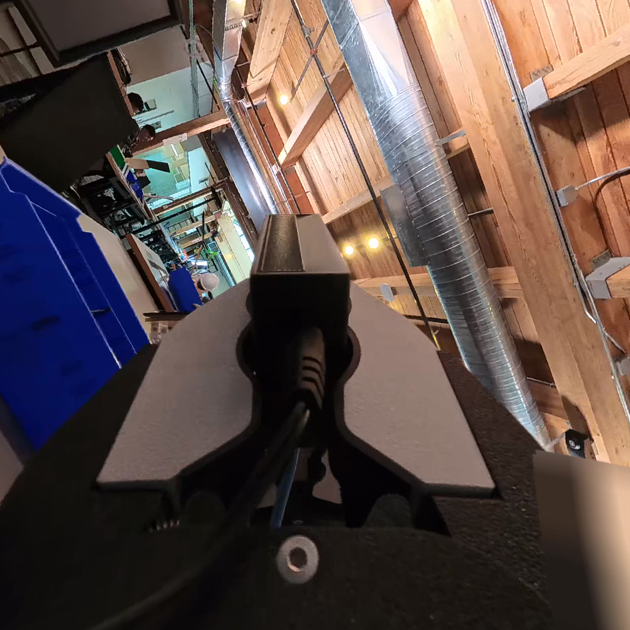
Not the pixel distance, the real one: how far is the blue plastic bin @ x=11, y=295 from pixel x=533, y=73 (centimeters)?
298.2 cm
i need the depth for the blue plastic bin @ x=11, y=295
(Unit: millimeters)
311 mm
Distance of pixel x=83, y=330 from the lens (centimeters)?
32.6 cm
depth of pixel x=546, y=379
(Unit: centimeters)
350.3 cm
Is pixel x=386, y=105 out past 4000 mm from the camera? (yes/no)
no
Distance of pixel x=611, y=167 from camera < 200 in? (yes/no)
yes
